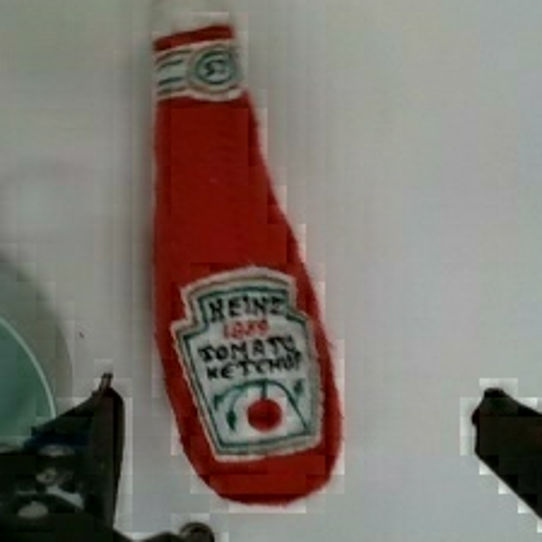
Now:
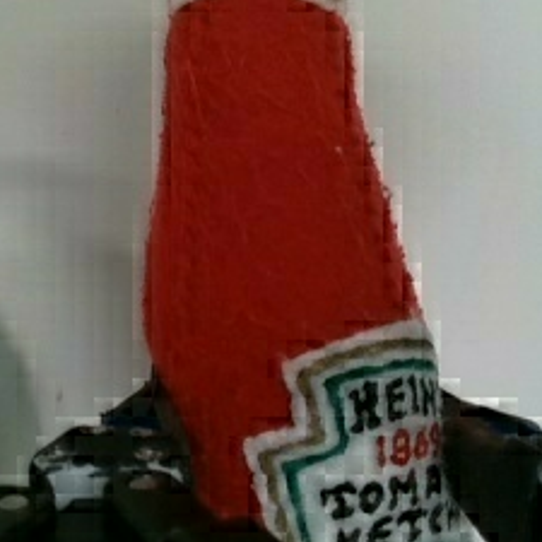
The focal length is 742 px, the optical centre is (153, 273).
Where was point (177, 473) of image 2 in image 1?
on the gripper
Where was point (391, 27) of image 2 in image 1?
[323, 138]
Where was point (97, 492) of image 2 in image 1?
on the gripper
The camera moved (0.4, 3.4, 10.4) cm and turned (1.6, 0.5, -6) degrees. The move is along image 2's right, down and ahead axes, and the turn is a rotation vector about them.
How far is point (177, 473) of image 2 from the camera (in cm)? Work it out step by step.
Same point in image 1: it moves with the camera, so can't triangulate
Depth by eye ≈ 11.5 cm
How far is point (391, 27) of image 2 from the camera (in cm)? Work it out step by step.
Same point in image 1: (323, 138)
Lens distortion: small
Corrected for the turn = (323, 138) rotated by (-1.6, -0.5, 6) degrees = (327, 178)
Disparity in y = 178 - 27 = 151 px
Pixels from centre = 178 - 273 = -95 px
Depth = (focal length · move down - pixels from centre · move ahead) / disparity = (742 · 3.4 - (-95) · 10.4) / 151 = (2522.8 - (-988)) / 151 = 3510.8 / 151 = 23.3 cm
